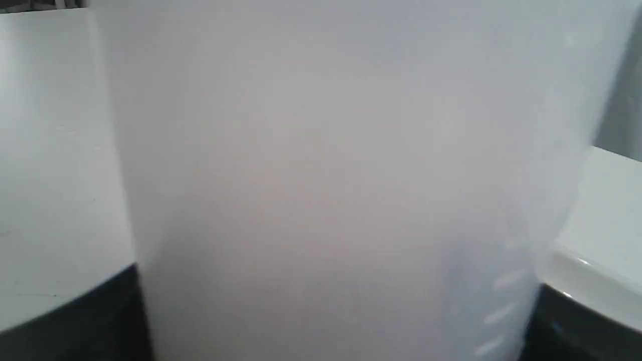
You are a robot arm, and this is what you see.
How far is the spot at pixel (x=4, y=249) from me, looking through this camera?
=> 20.4 centimeters
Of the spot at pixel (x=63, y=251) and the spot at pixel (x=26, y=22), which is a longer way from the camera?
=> The spot at pixel (x=26, y=22)
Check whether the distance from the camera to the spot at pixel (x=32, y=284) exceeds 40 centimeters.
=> No
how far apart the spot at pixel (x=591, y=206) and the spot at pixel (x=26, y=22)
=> 66.5 centimeters
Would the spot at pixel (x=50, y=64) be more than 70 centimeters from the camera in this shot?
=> No
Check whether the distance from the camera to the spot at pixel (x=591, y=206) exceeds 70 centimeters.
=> No
